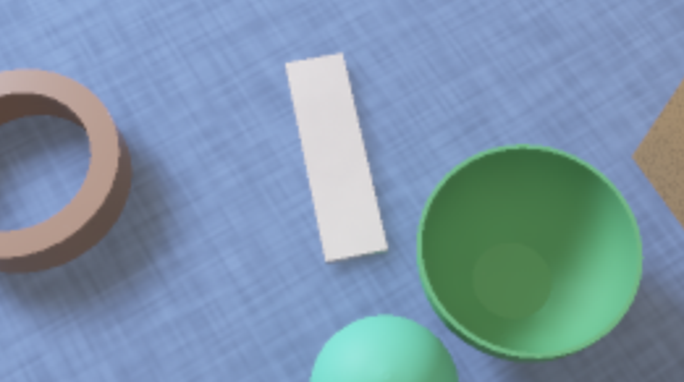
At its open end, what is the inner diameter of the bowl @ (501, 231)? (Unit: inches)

roughly 4 inches

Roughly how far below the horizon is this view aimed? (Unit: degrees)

roughly 67°

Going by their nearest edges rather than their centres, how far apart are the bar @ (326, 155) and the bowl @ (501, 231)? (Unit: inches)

roughly 1 inch

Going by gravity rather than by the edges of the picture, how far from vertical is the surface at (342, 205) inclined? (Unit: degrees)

roughly 90°

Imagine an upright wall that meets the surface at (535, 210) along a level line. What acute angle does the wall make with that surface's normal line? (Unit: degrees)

roughly 47°

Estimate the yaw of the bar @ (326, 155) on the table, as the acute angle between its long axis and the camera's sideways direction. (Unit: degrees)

roughly 79°

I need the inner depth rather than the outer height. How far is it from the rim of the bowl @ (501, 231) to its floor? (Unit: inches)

roughly 2 inches

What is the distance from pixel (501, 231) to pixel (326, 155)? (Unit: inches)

roughly 4 inches

